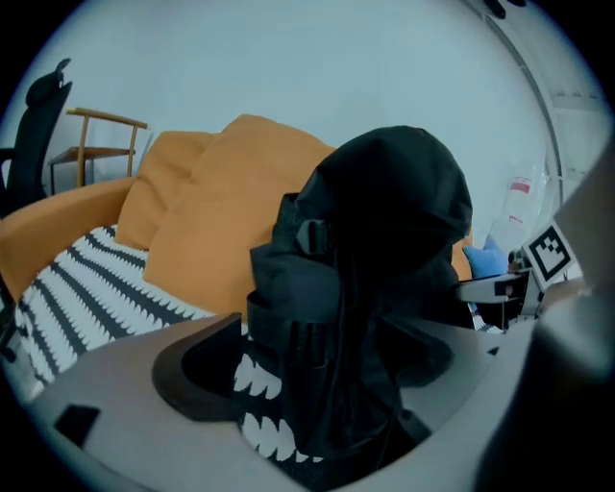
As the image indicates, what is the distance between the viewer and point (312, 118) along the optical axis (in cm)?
38.0

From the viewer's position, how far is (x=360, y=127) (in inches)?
15.07

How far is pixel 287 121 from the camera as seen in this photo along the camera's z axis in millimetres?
372
